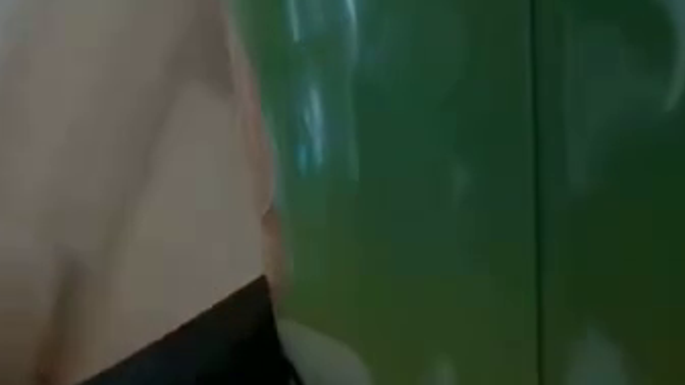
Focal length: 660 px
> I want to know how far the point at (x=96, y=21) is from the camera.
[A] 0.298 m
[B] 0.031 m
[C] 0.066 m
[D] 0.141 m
[D] 0.141 m
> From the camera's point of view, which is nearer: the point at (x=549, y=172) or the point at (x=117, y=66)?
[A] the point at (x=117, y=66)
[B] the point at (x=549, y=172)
[B] the point at (x=549, y=172)
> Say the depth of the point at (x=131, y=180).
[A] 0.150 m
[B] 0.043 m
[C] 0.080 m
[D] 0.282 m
[A] 0.150 m
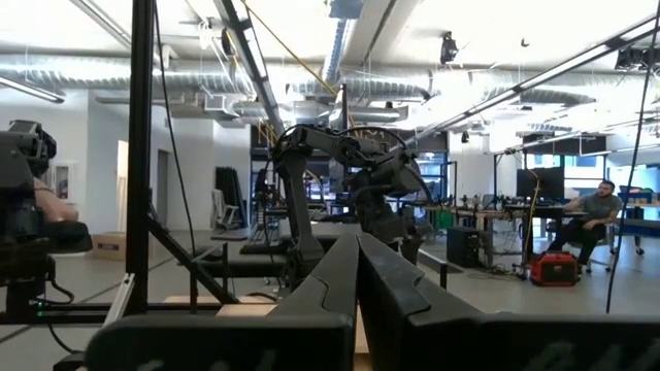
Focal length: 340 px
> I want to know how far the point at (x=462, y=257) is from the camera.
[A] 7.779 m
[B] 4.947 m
[B] 4.947 m
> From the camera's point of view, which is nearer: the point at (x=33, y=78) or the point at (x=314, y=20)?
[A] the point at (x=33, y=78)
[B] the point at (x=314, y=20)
[B] the point at (x=314, y=20)
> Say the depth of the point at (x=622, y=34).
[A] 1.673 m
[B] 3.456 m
[B] 3.456 m
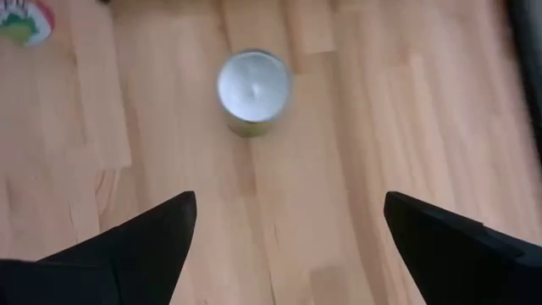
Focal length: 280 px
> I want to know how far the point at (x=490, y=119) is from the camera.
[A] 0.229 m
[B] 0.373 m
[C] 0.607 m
[B] 0.373 m
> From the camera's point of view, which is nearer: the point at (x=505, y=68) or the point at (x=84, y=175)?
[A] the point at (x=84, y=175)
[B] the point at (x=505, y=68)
[A] the point at (x=84, y=175)
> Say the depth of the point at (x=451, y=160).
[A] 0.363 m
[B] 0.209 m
[A] 0.363 m
